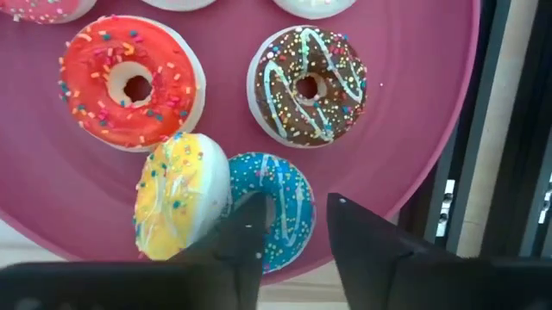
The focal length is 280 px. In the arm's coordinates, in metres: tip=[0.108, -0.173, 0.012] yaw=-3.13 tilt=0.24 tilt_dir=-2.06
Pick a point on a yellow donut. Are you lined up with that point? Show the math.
Yellow donut: pixel (183, 186)
Spot straight below the gripper: (301, 205)
Error right in the image ≈ -0.040 m
Error up in the image ≈ 0.013 m
Image right, in the arm's axes = (cos(yaw), sin(yaw)) = (cos(-3.13), sin(-3.13)) = (-1.000, -0.012)
Image up, in the arm's axes = (-sin(yaw), cos(yaw)) = (0.012, -1.000)
Move = error right * image right + error up * image up = -0.040 * (-1.000, -0.012) + 0.013 * (0.012, -1.000) = (0.040, -0.013) m
Target = tip + move = (0.108, -0.173) + (0.040, -0.013) = (0.148, -0.186) m
Distance to move = sqrt(0.040^2 + (-0.013)^2) = 0.042 m
Lined up (within 0.02 m)? 0.042 >= 0.02, so no
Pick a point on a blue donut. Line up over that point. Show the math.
Blue donut: pixel (263, 173)
Spot straight below the gripper: (301, 205)
Error right in the image ≈ -0.015 m
Error up in the image ≈ 0.013 m
Image right, in the arm's axes = (cos(yaw), sin(yaw)) = (cos(-3.13), sin(-3.13)) = (-1.000, -0.012)
Image up, in the arm's axes = (-sin(yaw), cos(yaw)) = (0.012, -1.000)
Move = error right * image right + error up * image up = -0.015 * (-1.000, -0.012) + 0.013 * (0.012, -1.000) = (0.015, -0.013) m
Target = tip + move = (0.108, -0.173) + (0.015, -0.013) = (0.123, -0.186) m
Distance to move = sqrt(0.015^2 + (-0.013)^2) = 0.01985 m
Lined up before moving (within 0.02 m)? 0.01985 < 0.02, so yes
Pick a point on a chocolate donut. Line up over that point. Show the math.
Chocolate donut: pixel (307, 52)
Spot straight below the gripper: (301, 205)
Error right in the image ≈ 0.004 m
Error up in the image ≈ 0.059 m
Image right, in the arm's axes = (cos(yaw), sin(yaw)) = (cos(-3.13), sin(-3.13)) = (-1.000, -0.012)
Image up, in the arm's axes = (-sin(yaw), cos(yaw)) = (0.012, -1.000)
Move = error right * image right + error up * image up = 0.004 * (-1.000, -0.012) + 0.059 * (0.012, -1.000) = (-0.003, -0.059) m
Target = tip + move = (0.108, -0.173) + (-0.003, -0.059) = (0.105, -0.232) m
Distance to move = sqrt((-0.003)^2 + (-0.059)^2) = 0.059 m
Lined up before moving (within 0.02 m)? 0.059 >= 0.02, so no
